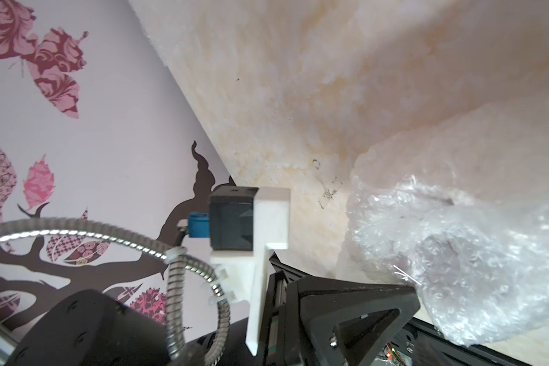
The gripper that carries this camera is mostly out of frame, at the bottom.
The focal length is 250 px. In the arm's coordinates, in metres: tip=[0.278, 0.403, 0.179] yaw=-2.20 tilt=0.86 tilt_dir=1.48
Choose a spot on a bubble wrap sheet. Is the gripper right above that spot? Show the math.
Bubble wrap sheet: at (501, 263)
Where the gripper would land: (418, 230)
Offset right in the image ~ 0.036 m
Offset up in the image ~ 0.011 m (measured in the arm's xy plane; from this camera angle, the point appears below the landing spot)
Image right, in the arm's axes = (cos(yaw), sin(yaw)) = (cos(-2.20), sin(-2.20)) = (-0.589, -0.808)
Image up, in the arm's axes = (-sin(yaw), cos(yaw)) = (0.808, -0.589)
Move = offset right * image right + offset up * image up = 0.036 * (-0.589, -0.808) + 0.011 * (0.808, -0.589) = (-0.012, -0.036) m
Goal = tip + move = (0.278, 0.403) + (-0.012, -0.036) = (0.266, 0.367) m
Distance to move = sqrt((-0.012)**2 + (-0.036)**2) = 0.038 m
Lined up (within 0.02 m)? 0.038 >= 0.02, so no
